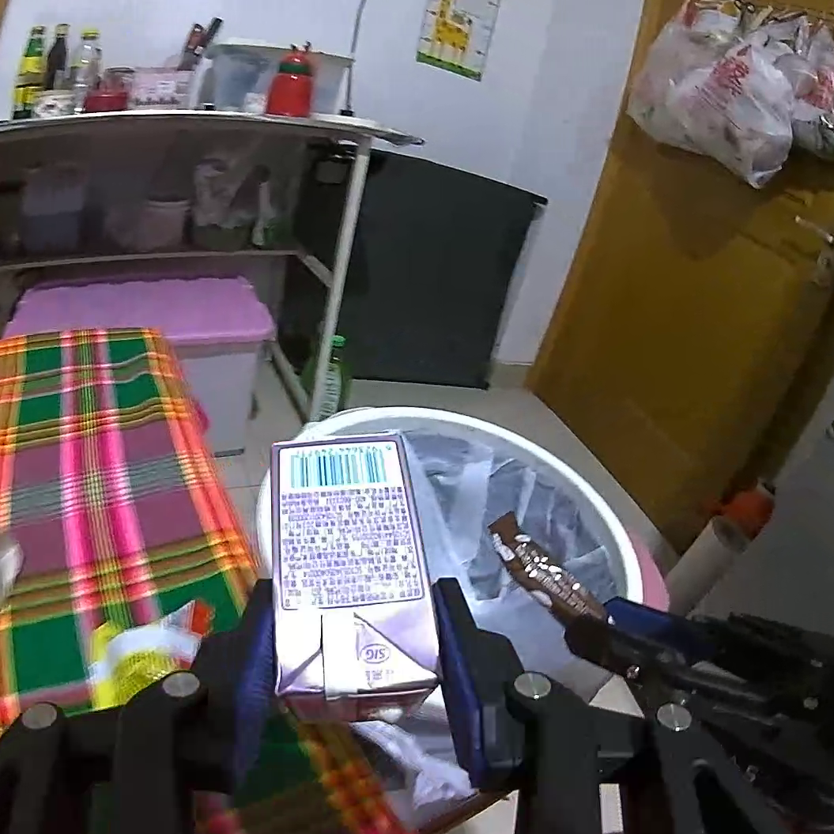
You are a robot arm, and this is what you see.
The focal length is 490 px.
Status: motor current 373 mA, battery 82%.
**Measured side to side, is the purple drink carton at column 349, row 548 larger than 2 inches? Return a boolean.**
False

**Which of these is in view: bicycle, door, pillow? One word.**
Door

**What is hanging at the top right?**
Filled plastic bags are hanging on the door at the top right.

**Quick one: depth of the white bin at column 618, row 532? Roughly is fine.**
Roughly 12 inches

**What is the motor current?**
The motor current is 373 mA.

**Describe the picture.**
Grippers hold a small drink carton and a brown wrapper near a lined bin, beside a table with a checked cloth, with a shelf and a brown door behind.

